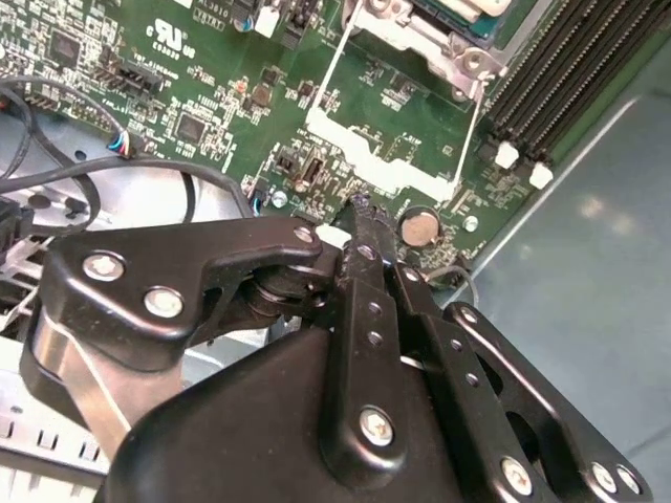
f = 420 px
<question>How far from the camera would you say the coin cell battery at pixel [421, 223] is?</question>
<answer>About 21.3 centimeters.</answer>
<question>From the camera's point of view, is the spot at [38, 107] more than 30 centimeters away? (Y/N)</question>
<answer>N.</answer>
<question>From this vantage point, how far off is the spot at [149, 204]?</question>
<answer>About 22.9 centimeters.</answer>
<question>Can you tell if the spot at [82, 419] is more than 3 centimeters away from the camera? (Y/N)</question>
<answer>Y.</answer>
<question>camera to the spot at [262, 213] distance pls</question>
<answer>About 21.7 centimeters.</answer>
<question>Which is the more faraway one, the spot at [629, 455] or the spot at [293, 166]?</question>
<answer>The spot at [293, 166].</answer>
<question>Depth estimate for the spot at [555, 455], please.</question>
<answer>About 8.7 centimeters.</answer>
